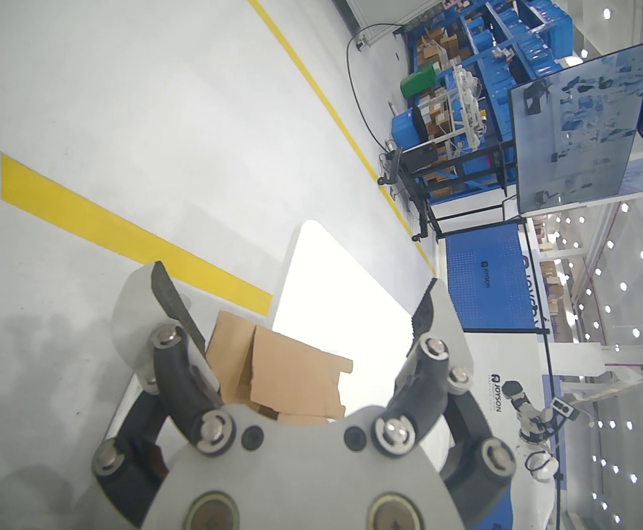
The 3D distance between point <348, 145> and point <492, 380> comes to 2.98 m.
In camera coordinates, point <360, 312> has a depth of 0.41 m.
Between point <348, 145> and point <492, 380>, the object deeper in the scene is point <492, 380>.
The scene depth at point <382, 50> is 2.97 m.
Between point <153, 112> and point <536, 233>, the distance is 4.87 m.
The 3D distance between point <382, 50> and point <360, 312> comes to 3.98 m.
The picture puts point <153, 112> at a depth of 0.77 m.
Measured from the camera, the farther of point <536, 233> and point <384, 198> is point <536, 233>.
